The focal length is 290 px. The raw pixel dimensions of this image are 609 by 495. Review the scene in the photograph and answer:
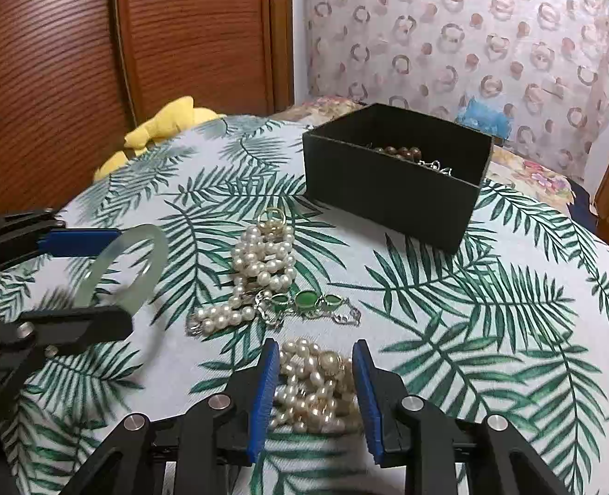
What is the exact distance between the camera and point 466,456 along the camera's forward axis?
0.185 feet

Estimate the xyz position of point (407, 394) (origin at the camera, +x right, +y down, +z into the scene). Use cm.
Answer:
(3.3, 4.6, 7.8)

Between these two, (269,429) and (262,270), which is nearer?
(269,429)

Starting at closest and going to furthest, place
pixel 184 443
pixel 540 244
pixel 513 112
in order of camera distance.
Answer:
pixel 184 443, pixel 540 244, pixel 513 112

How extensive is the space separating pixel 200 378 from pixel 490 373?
153 mm

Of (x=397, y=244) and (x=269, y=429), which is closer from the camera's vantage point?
(x=269, y=429)

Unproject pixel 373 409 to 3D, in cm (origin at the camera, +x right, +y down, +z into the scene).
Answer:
(2.0, 4.8, 7.3)

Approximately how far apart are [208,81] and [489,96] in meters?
1.69

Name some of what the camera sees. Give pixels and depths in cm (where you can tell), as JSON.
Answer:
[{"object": "black box", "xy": [391, 187], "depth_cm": 18.0}, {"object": "gold ring", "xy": [273, 218]}, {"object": "white pearl strand", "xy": [262, 266]}, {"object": "green-stone bracelet", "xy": [306, 302]}, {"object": "yellow plush toy", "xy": [164, 122], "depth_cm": 61.3}]

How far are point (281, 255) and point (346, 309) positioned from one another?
0.05m

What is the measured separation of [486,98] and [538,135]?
42.8cm

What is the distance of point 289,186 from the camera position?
0.25 meters

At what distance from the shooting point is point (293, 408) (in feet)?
0.36

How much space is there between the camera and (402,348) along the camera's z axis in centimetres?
13.5

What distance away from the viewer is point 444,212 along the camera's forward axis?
0.17 metres

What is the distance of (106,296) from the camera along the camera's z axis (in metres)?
0.17

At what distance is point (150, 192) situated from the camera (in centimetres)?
27.3

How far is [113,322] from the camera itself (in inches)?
3.76
